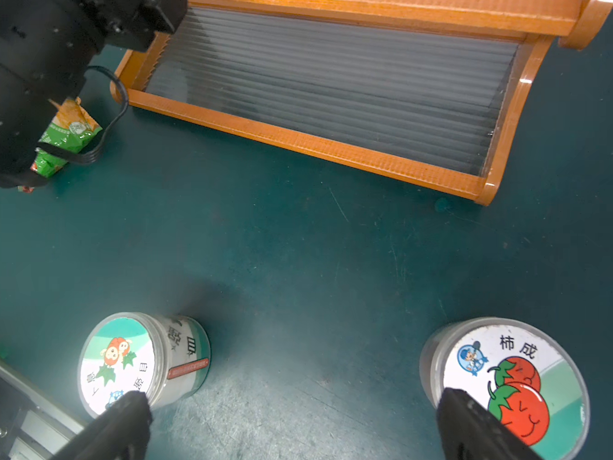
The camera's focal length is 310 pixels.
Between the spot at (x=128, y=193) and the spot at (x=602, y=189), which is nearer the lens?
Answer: The spot at (x=602, y=189).
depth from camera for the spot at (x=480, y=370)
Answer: ~204 mm.
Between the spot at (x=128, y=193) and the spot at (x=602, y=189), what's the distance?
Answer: ~534 mm.
